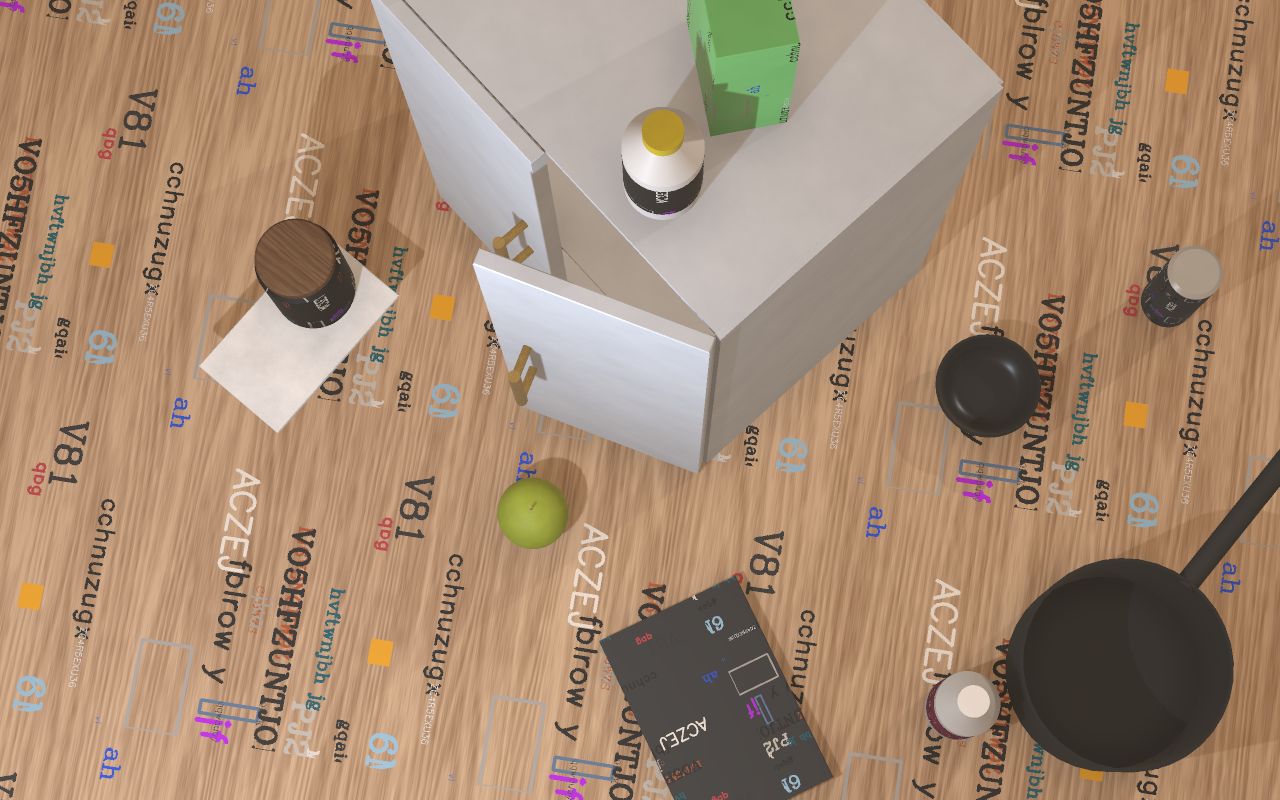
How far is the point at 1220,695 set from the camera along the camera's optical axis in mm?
2179

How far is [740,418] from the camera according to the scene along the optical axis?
87.42 inches

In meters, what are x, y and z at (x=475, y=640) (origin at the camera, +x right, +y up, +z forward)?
(-0.163, -0.238, 2.286)

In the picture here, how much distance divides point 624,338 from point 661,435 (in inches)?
15.25

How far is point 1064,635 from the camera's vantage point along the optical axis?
227.7 centimetres

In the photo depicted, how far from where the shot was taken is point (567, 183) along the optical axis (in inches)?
80.93

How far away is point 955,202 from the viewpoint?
93.00 inches

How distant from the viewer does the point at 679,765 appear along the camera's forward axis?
2.247 meters

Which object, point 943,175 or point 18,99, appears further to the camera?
point 18,99

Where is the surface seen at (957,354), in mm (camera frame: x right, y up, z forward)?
(319, 46, 2315)

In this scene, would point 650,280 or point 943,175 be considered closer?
point 943,175

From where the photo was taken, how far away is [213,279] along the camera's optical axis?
2355mm

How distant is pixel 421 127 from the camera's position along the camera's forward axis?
2104 millimetres

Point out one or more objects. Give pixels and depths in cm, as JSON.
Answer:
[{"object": "bottle", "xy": [663, 162], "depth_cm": 163.7}]

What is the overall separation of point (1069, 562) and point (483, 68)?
0.866 metres

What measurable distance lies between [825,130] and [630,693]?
72.2cm

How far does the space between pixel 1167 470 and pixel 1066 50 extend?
448 mm
